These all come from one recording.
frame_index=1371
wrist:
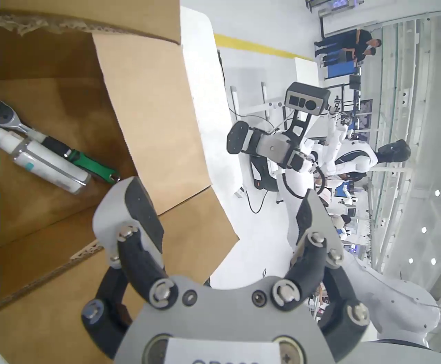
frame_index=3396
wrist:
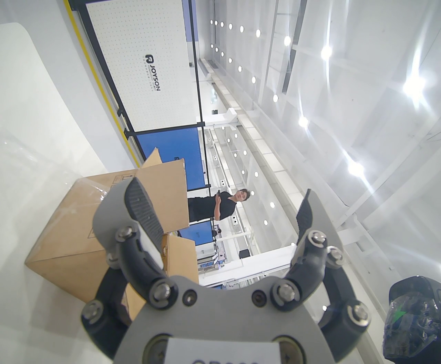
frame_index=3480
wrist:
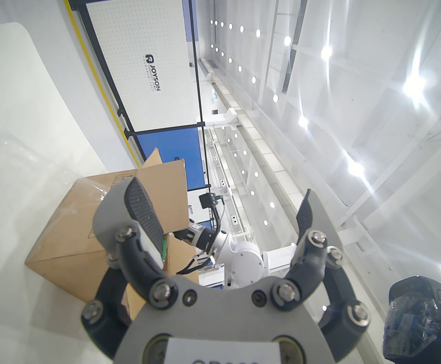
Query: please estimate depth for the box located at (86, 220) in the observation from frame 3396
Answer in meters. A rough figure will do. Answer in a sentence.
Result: In camera coordinates, the box located at (86, 220) in the observation from frame 3396 has a depth of 0.3 m.
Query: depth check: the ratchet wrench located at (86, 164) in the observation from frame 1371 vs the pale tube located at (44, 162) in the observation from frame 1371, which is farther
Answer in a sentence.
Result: Seen from the camera, of the ratchet wrench located at (86, 164) in the observation from frame 1371 and the pale tube located at (44, 162) in the observation from frame 1371 the further one is the ratchet wrench.
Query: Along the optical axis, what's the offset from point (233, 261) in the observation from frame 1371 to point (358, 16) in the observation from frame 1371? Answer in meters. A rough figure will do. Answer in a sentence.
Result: The distance from the camera to point (358, 16) in the observation from frame 1371 exceeds that to point (233, 261) in the observation from frame 1371 by 1.8 m.
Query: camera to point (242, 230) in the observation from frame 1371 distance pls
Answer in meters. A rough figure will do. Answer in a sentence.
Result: The estimated depth of point (242, 230) in the observation from frame 1371 from the camera is 2.2 m.
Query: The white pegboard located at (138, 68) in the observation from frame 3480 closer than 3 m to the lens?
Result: Yes.
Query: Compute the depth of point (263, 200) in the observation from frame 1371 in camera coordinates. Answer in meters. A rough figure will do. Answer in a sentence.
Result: The camera's distance to point (263, 200) in the observation from frame 1371 comes out to 2.5 m.
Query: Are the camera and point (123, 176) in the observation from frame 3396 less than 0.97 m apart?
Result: Yes.
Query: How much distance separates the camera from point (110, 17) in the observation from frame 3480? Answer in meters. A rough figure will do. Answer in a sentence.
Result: The camera is separated from point (110, 17) in the observation from frame 3480 by 1.5 m.
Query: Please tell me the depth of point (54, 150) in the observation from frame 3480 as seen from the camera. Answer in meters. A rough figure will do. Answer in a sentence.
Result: Point (54, 150) in the observation from frame 3480 has a depth from the camera of 0.4 m.
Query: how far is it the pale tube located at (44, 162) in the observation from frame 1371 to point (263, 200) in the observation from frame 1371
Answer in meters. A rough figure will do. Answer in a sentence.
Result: Measured in 3D, the distance from the pale tube located at (44, 162) in the observation from frame 1371 to point (263, 200) in the observation from frame 1371 is 2.4 m.
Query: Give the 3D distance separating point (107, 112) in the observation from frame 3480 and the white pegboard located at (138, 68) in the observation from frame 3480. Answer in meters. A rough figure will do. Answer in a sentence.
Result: Between point (107, 112) in the observation from frame 3480 and the white pegboard located at (138, 68) in the observation from frame 3480, the distance is 0.6 m.
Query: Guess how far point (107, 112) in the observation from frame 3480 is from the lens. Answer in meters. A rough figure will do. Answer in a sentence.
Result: The photo places point (107, 112) in the observation from frame 3480 at a depth of 1.9 m.
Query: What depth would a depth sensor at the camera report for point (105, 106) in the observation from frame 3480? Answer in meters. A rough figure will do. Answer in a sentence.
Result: The z-distance from the camera to point (105, 106) in the observation from frame 3480 is 1.9 m.
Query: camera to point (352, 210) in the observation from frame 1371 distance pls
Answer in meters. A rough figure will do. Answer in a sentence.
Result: Point (352, 210) in the observation from frame 1371 has a depth from the camera of 4.5 m.
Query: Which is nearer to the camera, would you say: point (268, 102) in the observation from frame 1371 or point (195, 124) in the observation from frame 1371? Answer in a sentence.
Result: The nearer to the camera, of point (268, 102) in the observation from frame 1371 and point (195, 124) in the observation from frame 1371, is point (195, 124) in the observation from frame 1371.
